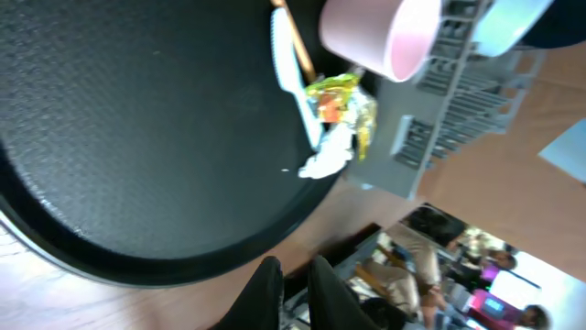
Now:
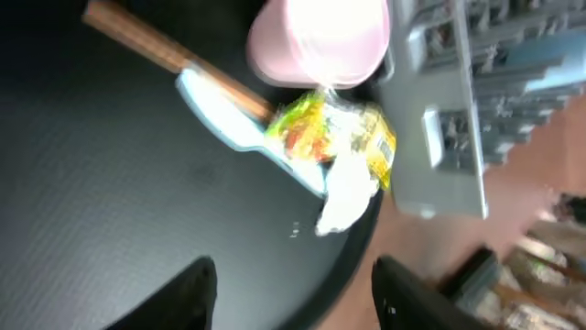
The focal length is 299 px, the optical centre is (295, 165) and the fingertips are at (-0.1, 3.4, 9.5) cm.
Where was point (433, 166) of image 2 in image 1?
[390, 155]
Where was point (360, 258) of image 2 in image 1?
[317, 204]
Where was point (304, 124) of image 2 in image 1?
[337, 92]
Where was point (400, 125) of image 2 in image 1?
[381, 117]
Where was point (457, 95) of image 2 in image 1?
[432, 115]
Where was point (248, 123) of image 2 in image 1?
[297, 72]
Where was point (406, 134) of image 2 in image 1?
[382, 126]
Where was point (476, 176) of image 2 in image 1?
[417, 171]
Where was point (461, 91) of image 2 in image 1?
[436, 113]
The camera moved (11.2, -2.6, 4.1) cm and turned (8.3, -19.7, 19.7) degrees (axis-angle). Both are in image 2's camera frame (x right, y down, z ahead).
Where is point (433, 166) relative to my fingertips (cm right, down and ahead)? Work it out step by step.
Same point in image 1: (390, 155)
Lens distortion: small
Without the rotation = (390, 155) rotated by (-8.3, 19.7, -19.7) degrees = (517, 143)
Disparity in x = 517 - 433 = 84 px
Pixels from centre = 517 - 295 = 222 px
Depth = (focal length · move right - pixels from centre · move ahead) / disparity = (299 · 11.2 - 222 · 4.1) / 84 = (3348.8 - 910.2) / 84 = 2438.6 / 84 = 29.0 cm
Right of the camera = (x - centre x) · depth / focal length = (433 - 295) · 29.0 / 299 = 13.4 cm
Down from the camera = (y - centre y) · depth / focal length = (166 - 165) · 29.0 / 299 = 0.1 cm
Offset = (right, down, depth) - fingertips = (13.4, 0.1, 29.0) - (-0.1, 3.4, 9.5) = (13.5, -3.3, 19.5) cm
Would closing now pinch that exact spot? no
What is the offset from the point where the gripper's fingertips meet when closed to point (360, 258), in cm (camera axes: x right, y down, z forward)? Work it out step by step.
Same point in image 1: (317, 204)
Lens distortion: small
Without the rotation = (317, 204) rotated by (-8.3, 19.7, -19.7) degrees = (450, 225)
Disparity in x = 450 - 360 = 90 px
Pixels from centre = 450 - 295 = 155 px
Depth = (focal length · move right - pixels from centre · move ahead) / disparity = (299 · 11.2 - 155 · 4.1) / 90 = (3348.8 - 635.5) / 90 = 2713.3 / 90 = 30.1 cm
Right of the camera = (x - centre x) · depth / focal length = (360 - 295) · 30.1 / 299 = 6.5 cm
Down from the camera = (y - centre y) · depth / focal length = (258 - 165) · 30.1 / 299 = 9.4 cm
Offset = (right, down, depth) - fingertips = (6.5, 9.4, 30.1) - (-0.1, 3.4, 9.5) = (6.6, 6.0, 20.6) cm
Would closing now pinch that exact spot? no
